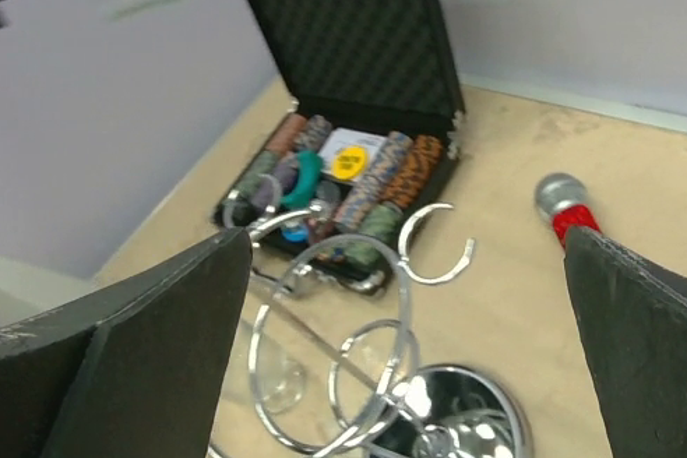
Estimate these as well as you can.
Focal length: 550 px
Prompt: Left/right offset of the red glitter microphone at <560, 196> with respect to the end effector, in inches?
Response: To line the gripper up with the red glitter microphone at <560, 196>, it needs to move 5.7in right.

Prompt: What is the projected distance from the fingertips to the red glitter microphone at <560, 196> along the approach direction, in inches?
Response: The approach-axis offset between the TCP and the red glitter microphone at <560, 196> is 9.2in.

